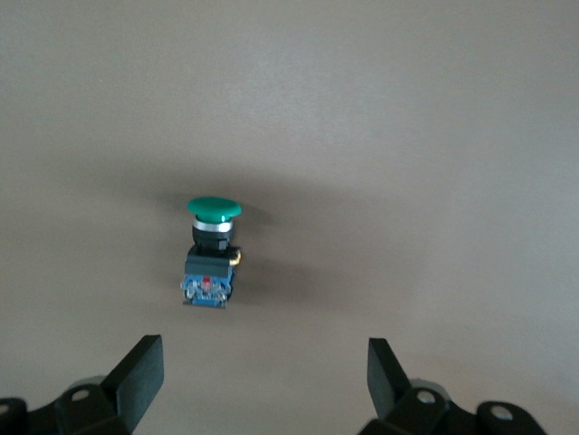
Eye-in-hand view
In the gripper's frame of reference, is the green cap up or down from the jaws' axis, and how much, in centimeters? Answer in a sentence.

Shift 5.7 cm up to line up.

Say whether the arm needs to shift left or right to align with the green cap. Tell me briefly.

Left, judging by the image.

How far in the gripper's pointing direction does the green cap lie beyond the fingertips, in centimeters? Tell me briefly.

Estimated 9.3 cm.

